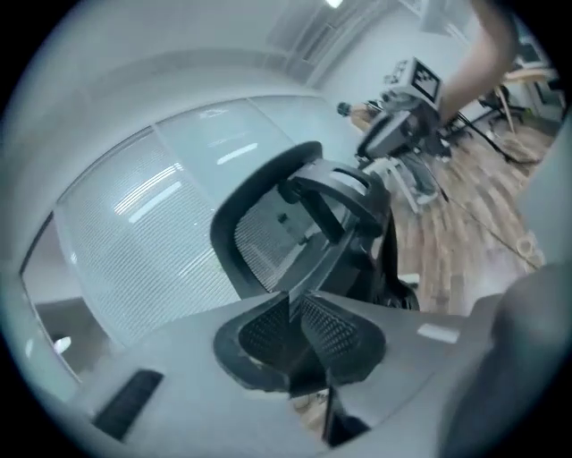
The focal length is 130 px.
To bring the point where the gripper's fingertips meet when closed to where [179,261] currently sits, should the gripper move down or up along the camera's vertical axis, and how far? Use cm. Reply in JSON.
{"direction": "down", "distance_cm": 14.6}

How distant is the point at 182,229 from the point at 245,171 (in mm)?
610

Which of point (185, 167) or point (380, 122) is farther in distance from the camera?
point (185, 167)

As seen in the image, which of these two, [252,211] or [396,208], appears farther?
[396,208]

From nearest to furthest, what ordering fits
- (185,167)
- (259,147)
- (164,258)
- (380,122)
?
(380,122), (164,258), (185,167), (259,147)

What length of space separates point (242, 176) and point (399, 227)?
1.832m

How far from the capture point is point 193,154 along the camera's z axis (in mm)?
808

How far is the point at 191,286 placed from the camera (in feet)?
2.133

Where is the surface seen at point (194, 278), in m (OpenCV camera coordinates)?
(-0.547, 0.299, 0.669)

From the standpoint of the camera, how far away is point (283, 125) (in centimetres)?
131.5

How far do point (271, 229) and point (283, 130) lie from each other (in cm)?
114.9

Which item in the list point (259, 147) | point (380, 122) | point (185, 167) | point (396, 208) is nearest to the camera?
point (380, 122)

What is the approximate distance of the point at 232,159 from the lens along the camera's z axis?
0.945 m

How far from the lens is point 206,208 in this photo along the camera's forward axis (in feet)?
2.588

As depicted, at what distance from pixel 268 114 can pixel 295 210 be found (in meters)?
1.216

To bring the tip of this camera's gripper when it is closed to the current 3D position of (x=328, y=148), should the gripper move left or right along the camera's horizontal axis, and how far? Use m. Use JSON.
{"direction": "right", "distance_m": 0.527}

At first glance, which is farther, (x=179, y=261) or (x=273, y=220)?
(x=273, y=220)

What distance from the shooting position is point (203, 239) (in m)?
0.743

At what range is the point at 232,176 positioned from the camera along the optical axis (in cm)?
91.9

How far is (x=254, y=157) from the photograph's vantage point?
40.95 inches

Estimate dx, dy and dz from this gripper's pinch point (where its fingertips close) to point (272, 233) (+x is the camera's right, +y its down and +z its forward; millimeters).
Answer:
(-117, -16, 808)

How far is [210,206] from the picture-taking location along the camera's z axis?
2.632 ft

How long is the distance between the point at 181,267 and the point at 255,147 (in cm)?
108.6

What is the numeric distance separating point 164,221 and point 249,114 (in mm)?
1285

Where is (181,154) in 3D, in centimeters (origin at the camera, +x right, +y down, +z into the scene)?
(-77.8, -53.8, 76.6)

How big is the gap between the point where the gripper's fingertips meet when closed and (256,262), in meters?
0.763

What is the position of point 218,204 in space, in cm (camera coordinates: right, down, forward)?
(-45.9, -15.3, 82.6)
